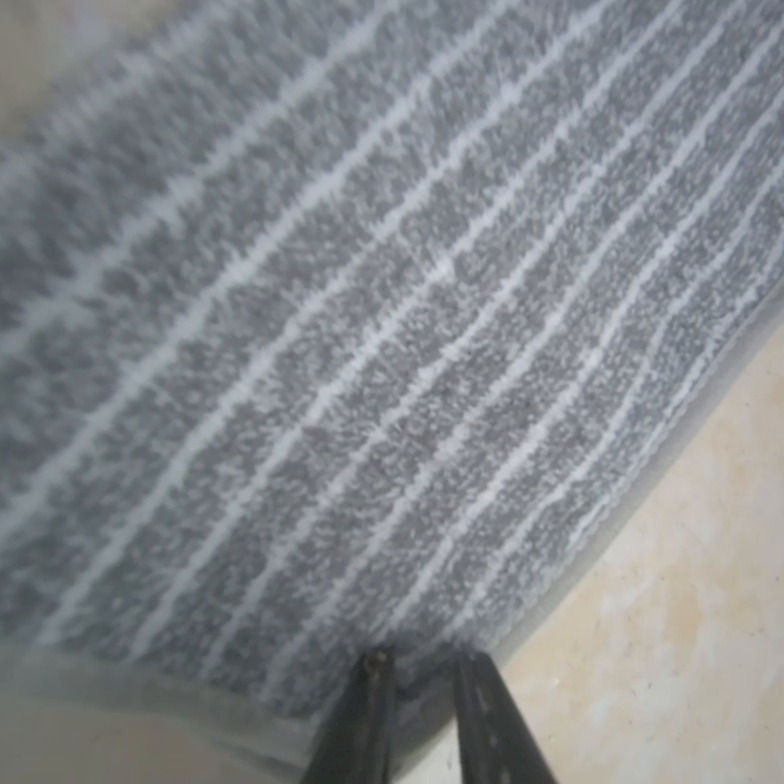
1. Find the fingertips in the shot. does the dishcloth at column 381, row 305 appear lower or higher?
higher
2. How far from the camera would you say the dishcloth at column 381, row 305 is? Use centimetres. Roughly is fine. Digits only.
8
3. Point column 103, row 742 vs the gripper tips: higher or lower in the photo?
lower
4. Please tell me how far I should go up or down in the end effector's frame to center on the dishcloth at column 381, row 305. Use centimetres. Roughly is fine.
up 7
